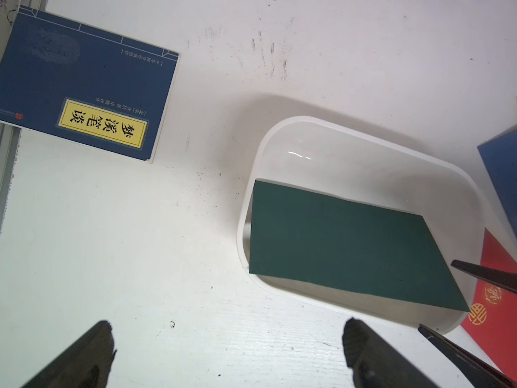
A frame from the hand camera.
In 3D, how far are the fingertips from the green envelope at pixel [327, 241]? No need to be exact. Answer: 0.18 m
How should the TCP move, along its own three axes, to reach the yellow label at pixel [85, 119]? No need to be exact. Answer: Left by 0.17 m; up by 0.04 m; forward by 0.21 m
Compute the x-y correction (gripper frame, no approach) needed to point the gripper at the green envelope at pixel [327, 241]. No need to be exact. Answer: Right by 0.10 m; down by 0.06 m
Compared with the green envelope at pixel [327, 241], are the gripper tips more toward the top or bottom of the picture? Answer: Bottom
